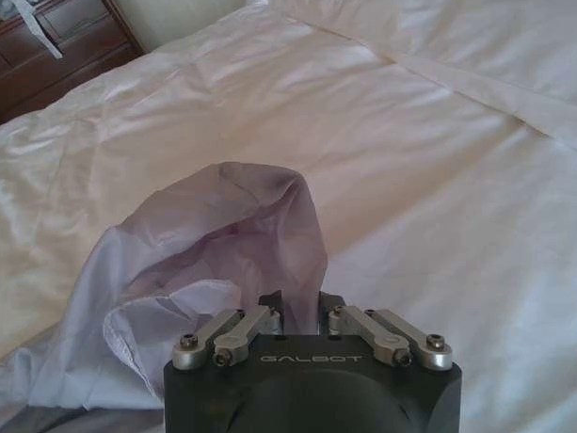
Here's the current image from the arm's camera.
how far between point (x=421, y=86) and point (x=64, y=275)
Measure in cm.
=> About 52.4cm
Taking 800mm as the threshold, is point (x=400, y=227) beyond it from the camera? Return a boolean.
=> False
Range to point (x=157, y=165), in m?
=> About 0.598m
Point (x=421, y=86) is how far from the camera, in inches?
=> About 18.7in
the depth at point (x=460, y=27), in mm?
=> About 462mm
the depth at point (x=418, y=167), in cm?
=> About 37.3cm
